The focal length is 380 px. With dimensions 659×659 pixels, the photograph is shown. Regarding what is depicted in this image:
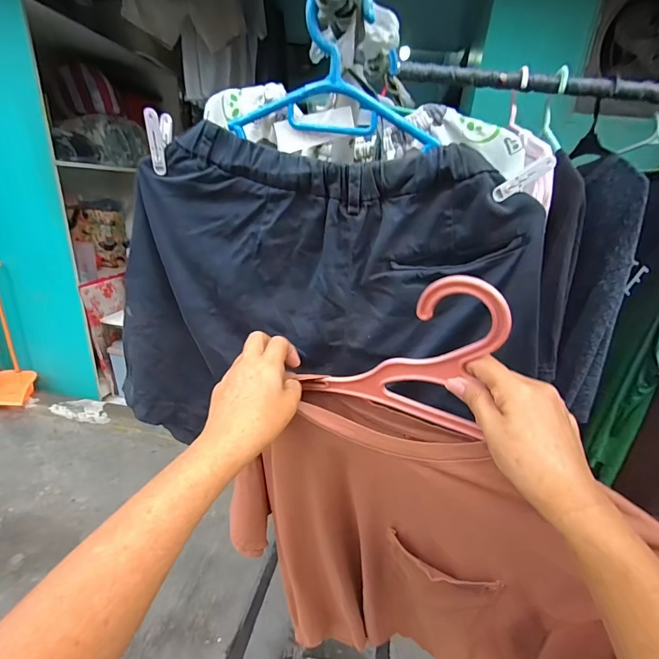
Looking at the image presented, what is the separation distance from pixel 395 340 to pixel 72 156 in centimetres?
225.6

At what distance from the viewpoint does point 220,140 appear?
15.47 inches

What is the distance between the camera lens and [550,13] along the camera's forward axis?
4.244 feet

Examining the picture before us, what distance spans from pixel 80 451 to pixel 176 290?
1924 mm

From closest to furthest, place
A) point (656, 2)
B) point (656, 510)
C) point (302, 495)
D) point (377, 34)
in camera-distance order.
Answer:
point (377, 34) < point (302, 495) < point (656, 510) < point (656, 2)

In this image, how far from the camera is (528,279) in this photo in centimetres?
37.1

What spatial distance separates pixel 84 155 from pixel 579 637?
8.547 feet

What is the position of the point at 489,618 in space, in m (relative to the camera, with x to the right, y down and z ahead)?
(0.170, 0.307, 0.369)

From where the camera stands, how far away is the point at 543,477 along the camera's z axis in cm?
23.2

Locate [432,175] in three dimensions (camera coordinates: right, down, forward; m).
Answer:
(0.093, -0.134, 0.360)

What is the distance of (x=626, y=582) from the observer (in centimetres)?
20.5

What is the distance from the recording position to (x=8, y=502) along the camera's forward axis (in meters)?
1.595

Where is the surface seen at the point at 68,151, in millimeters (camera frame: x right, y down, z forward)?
(-1275, -850, 2009)

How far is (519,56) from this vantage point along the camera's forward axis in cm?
138.0

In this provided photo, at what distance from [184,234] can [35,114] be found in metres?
2.176

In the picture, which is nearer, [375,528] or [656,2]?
[375,528]

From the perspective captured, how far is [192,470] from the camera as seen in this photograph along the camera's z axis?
0.877 feet

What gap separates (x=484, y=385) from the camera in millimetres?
285

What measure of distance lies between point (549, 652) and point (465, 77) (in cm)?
76.5

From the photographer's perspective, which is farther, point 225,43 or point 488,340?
point 225,43

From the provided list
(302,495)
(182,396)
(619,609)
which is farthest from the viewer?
(182,396)

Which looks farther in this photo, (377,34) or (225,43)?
(225,43)

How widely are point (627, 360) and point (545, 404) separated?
511mm
